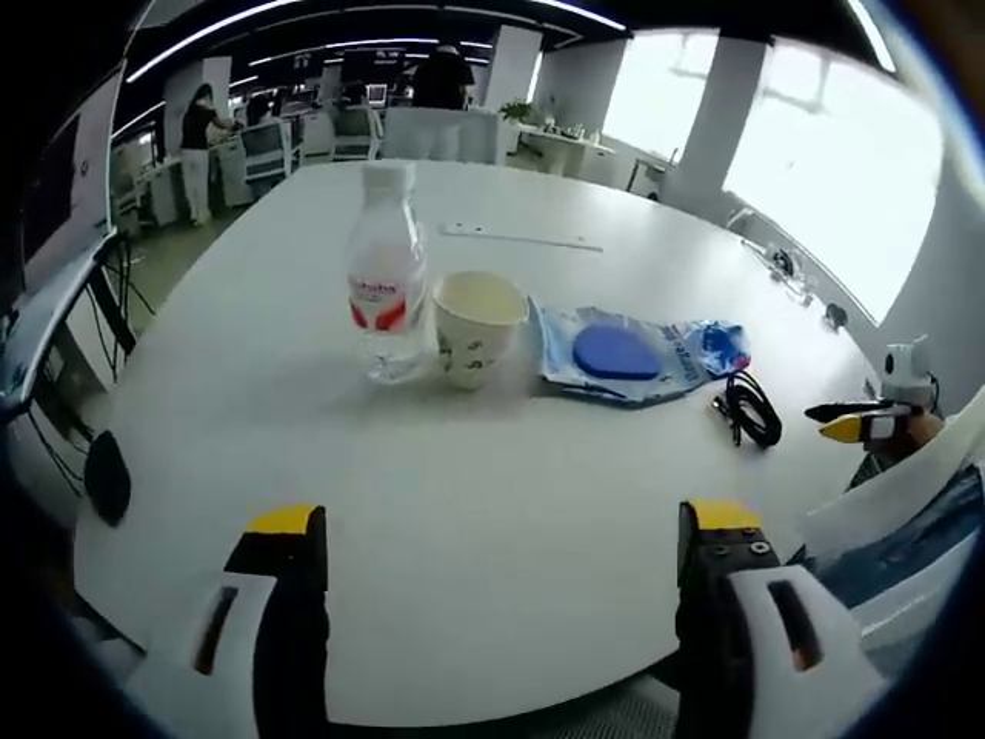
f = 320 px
End to end, the cup seen at (480, 308) spans about 8.9 cm.
The cup seen at (480, 308) measures 6.0 cm across.
The segment joining the cup seen at (480, 308) and the bottle seen at (388, 280) has a length of 8.6 cm.
